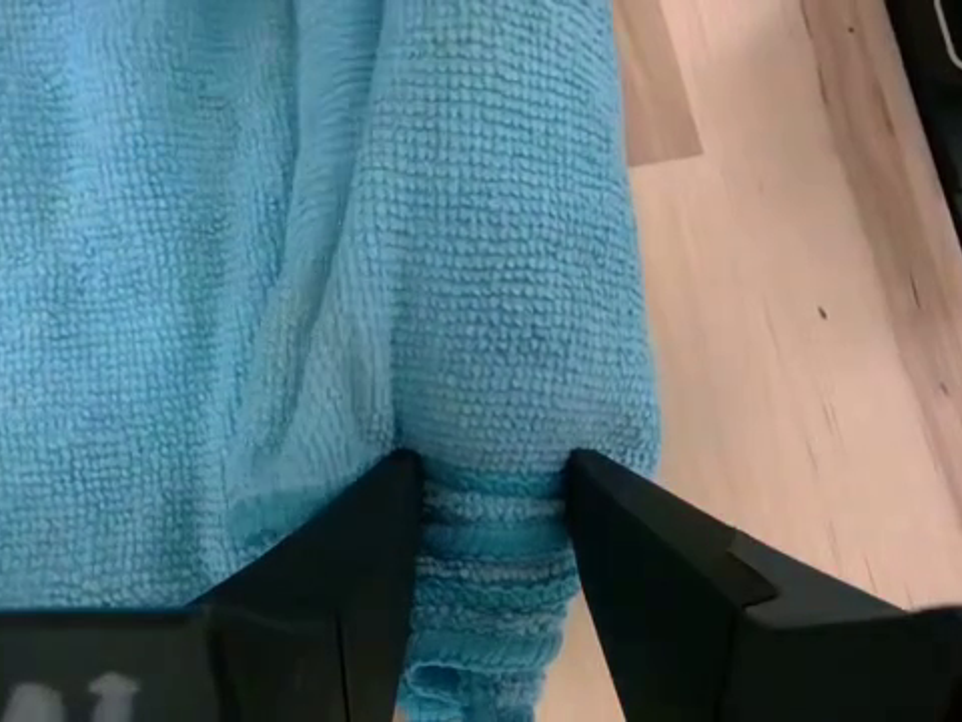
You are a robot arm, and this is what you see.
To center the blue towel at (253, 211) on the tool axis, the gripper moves 4.0 centimetres left and 4.2 centimetres up.
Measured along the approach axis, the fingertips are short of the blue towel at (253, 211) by 1.8 centimetres.
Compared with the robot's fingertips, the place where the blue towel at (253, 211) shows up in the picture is higher.
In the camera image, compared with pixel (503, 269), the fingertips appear lower.
